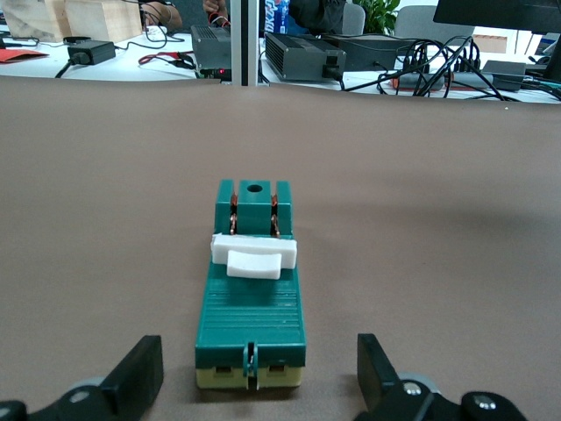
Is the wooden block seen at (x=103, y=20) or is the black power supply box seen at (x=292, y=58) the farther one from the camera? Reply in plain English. Looking at the wooden block seen at (x=103, y=20) and the black power supply box seen at (x=292, y=58), the one further back is the wooden block.
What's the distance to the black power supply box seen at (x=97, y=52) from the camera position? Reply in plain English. From where the picture was taken, the black power supply box seen at (x=97, y=52) is about 664 mm away.
